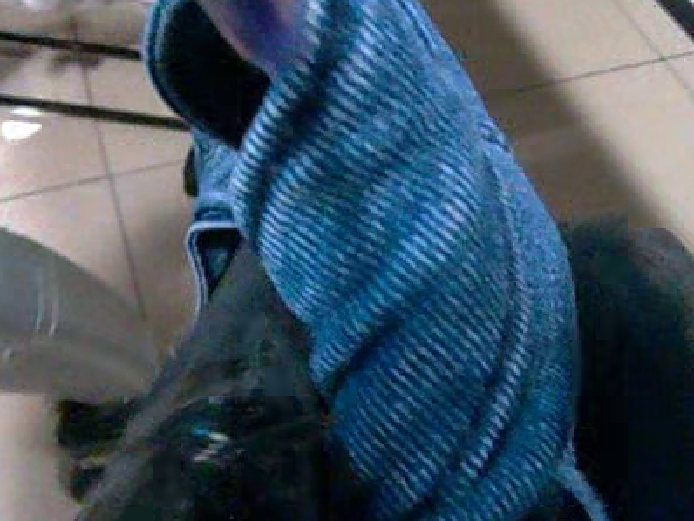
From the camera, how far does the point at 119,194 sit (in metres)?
1.176

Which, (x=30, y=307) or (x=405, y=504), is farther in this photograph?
(x=30, y=307)

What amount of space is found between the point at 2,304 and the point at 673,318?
0.435 m

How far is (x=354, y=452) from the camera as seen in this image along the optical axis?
0.064 meters

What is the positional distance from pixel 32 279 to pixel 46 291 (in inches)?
0.60

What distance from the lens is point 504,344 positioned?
0.064m

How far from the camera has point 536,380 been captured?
0.066m

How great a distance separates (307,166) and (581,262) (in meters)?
0.037

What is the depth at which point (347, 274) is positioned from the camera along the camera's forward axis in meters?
0.061

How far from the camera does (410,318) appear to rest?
0.061 metres

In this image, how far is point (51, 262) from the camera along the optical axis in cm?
48.3

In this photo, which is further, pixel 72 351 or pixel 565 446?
pixel 72 351

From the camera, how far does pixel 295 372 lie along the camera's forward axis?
2.52 inches

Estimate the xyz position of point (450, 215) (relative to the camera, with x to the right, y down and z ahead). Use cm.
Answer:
(0.9, -0.4, 6.0)

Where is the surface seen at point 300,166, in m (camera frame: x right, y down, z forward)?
(-0.004, -0.008, 0.058)

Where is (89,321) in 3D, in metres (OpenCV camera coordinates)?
(-0.182, 0.041, 0.519)

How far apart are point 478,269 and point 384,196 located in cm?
1.1

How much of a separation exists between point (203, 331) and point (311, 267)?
14 mm

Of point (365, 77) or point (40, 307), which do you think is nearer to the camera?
point (365, 77)

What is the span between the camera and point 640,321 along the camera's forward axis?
70mm
